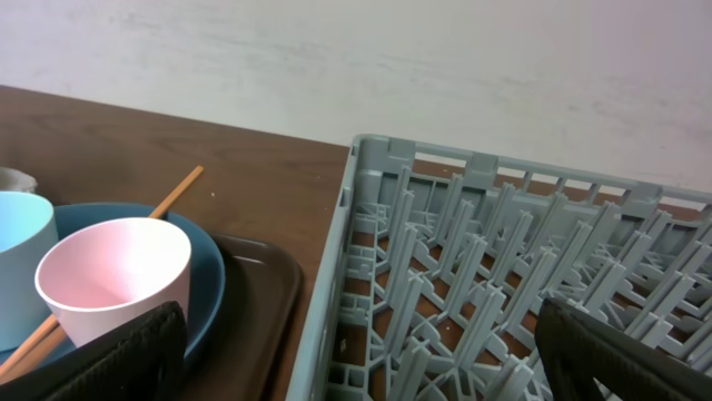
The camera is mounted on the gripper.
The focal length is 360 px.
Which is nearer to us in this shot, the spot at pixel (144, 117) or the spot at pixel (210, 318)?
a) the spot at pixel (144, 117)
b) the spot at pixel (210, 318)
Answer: b) the spot at pixel (210, 318)
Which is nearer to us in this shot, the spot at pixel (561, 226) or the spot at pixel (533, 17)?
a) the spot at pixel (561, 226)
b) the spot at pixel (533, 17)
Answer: a) the spot at pixel (561, 226)
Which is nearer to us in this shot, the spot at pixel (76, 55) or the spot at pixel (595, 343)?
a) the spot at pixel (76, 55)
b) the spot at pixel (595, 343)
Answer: b) the spot at pixel (595, 343)
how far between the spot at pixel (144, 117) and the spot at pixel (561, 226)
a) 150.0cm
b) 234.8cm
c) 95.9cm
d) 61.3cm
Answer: d) 61.3cm
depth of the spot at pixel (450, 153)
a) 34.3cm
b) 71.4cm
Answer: a) 34.3cm
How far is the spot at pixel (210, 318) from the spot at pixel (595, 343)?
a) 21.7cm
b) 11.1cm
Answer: a) 21.7cm
